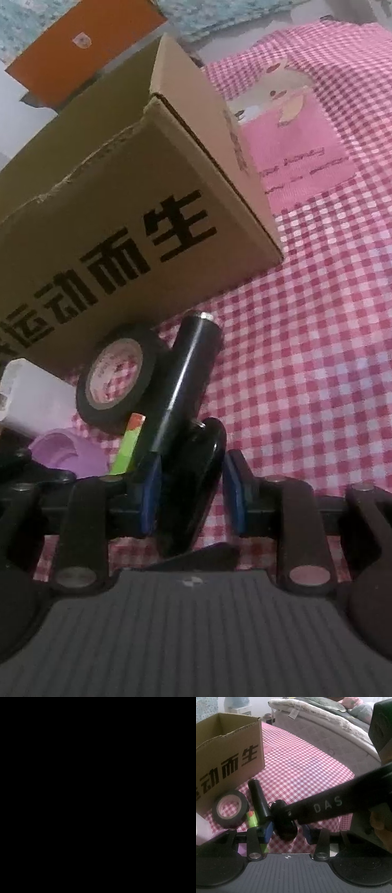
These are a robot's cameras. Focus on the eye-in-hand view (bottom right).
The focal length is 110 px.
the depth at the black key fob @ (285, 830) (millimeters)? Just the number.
140
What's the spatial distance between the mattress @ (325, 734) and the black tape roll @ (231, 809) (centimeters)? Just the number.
52.9
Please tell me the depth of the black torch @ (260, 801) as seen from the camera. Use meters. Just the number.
0.164
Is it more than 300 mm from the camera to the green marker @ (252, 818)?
no
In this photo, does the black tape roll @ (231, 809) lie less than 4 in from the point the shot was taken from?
no
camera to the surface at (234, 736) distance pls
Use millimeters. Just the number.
129
